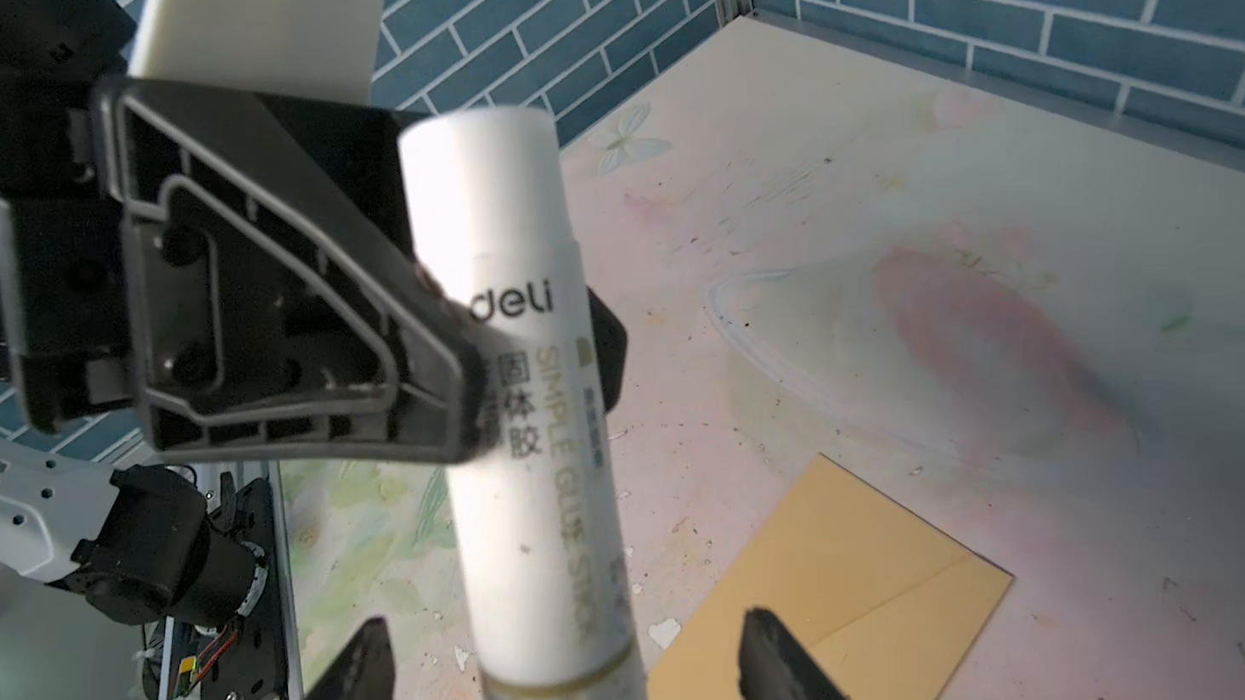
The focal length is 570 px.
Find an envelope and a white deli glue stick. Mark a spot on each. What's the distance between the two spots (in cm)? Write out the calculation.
Envelope: at (876, 589), depth: about 31.7 cm
White deli glue stick: at (530, 493), depth: about 7.9 cm
Difference across the image: about 21.5 cm
Depth difference = 31.7 - 7.9 = 23.8 cm
Total distance = sqrt(difference across the image^2 + depth difference^2) = sqrt(21.5^2 + 23.8^2) = 32.1 cm
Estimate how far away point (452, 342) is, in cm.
7.3
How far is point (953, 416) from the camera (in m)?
0.354
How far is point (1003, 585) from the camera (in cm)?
29.6
